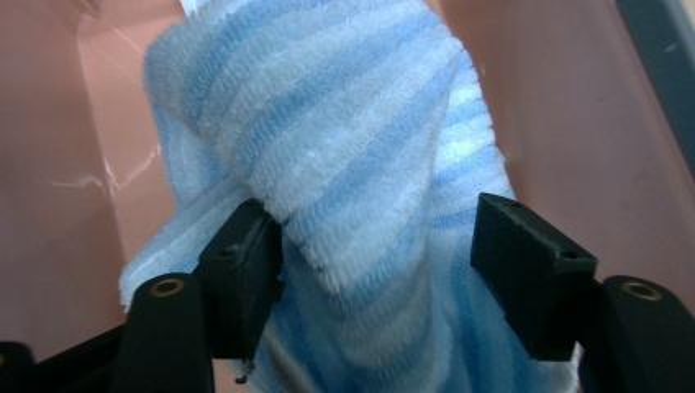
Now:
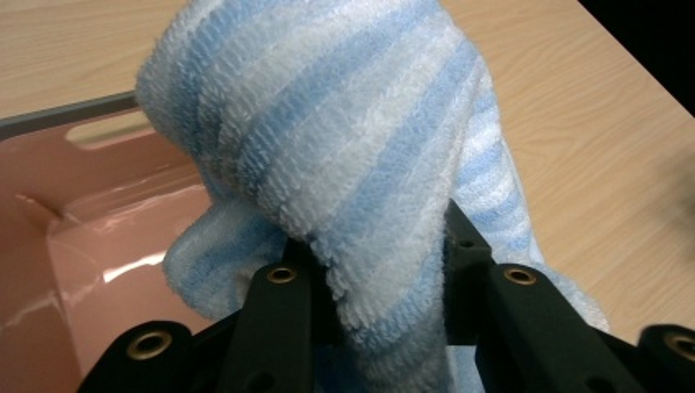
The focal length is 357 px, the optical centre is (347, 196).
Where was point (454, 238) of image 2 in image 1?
on the gripper
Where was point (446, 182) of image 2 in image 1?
moved
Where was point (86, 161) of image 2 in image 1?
out of view
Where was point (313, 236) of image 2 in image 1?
moved
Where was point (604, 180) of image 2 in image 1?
out of view
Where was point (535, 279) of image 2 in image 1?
on the gripper
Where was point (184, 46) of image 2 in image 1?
moved
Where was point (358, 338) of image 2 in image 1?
moved
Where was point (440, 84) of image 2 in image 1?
moved
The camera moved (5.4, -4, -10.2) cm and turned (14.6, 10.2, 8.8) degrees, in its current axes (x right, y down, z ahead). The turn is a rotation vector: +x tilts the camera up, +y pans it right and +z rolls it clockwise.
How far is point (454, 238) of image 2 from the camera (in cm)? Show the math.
In image 1: it moves with the camera, so can't triangulate
Depth by eye ≈ 8.0 cm
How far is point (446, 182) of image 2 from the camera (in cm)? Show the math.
In image 1: it moved, so can't triangulate
Depth by eye ≈ 8.6 cm
